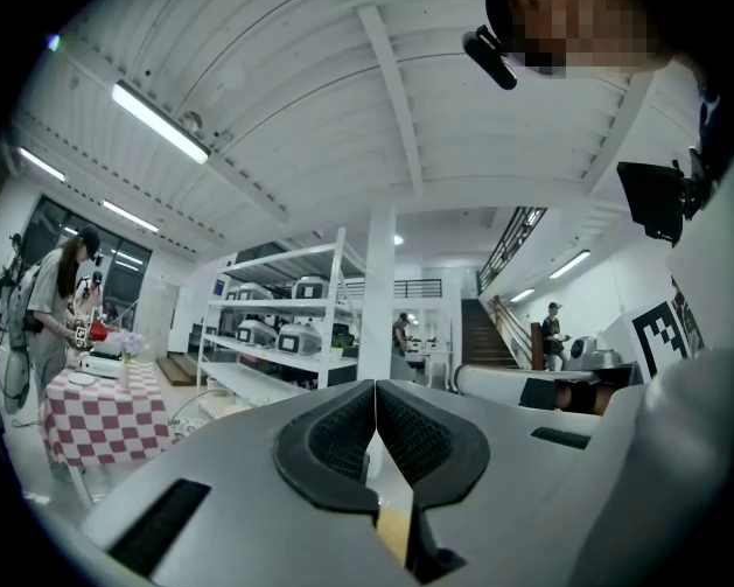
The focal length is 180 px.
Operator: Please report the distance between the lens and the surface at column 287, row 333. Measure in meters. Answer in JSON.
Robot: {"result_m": 1.41}
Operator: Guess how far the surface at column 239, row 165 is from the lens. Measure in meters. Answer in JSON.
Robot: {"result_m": 1.49}
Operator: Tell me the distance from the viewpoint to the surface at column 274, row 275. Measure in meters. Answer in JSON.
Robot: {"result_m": 1.95}
